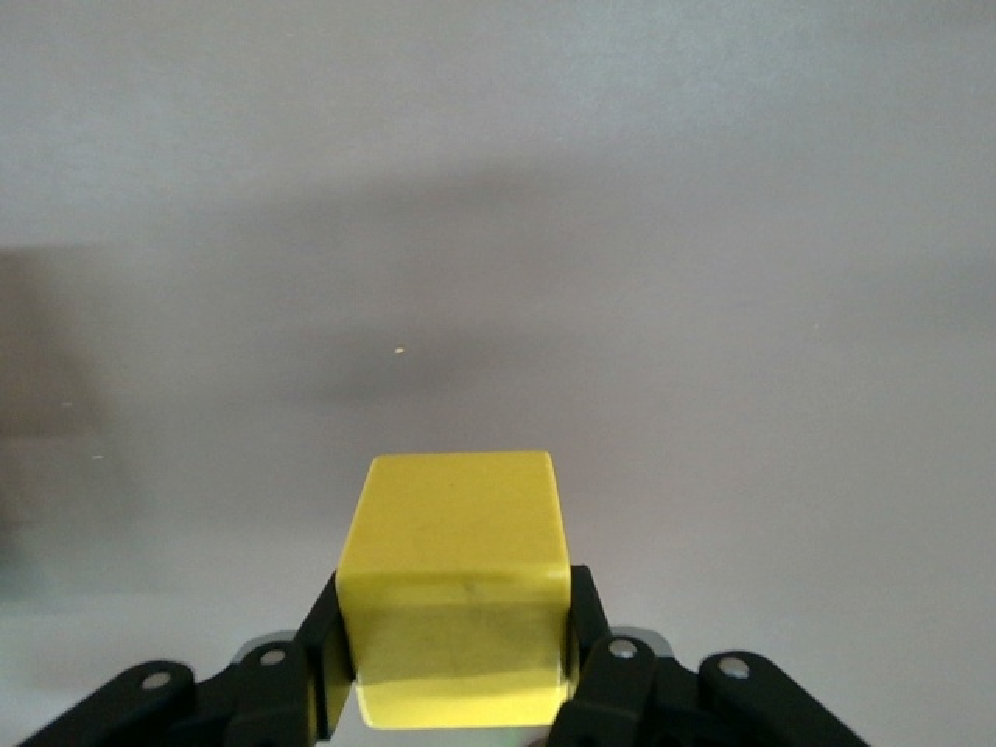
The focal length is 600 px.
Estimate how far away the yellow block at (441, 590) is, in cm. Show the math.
Physical size ≈ 4.8 cm
Endpoints: (338, 593), (568, 587)
Size in pixels = √((568 − 338)² + (593 − 587)²) = 230 px
Depth = focal length × physical size / size in pixels = 600 × 4.8 / 230 = 12.5 cm
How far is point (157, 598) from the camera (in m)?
0.62
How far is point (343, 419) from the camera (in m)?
0.51
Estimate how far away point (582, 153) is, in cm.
40.7
